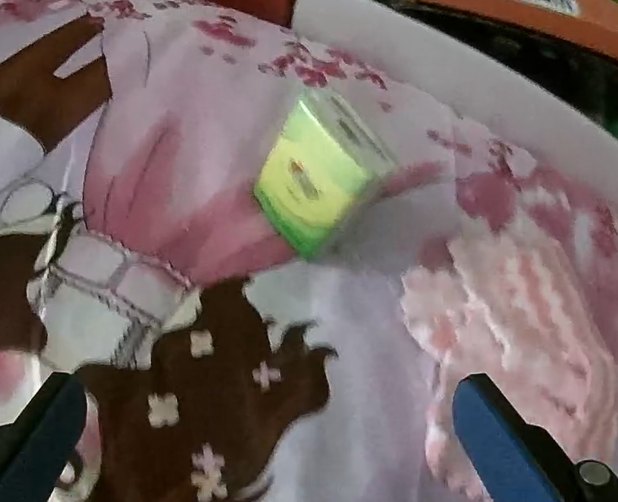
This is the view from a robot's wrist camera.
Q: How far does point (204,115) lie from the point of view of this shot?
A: 23.9 centimeters.
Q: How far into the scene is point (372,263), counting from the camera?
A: 21.7 centimeters.
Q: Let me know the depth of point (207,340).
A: 17.9 centimeters.
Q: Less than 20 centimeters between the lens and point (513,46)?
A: No.
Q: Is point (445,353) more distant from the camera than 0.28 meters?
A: No.
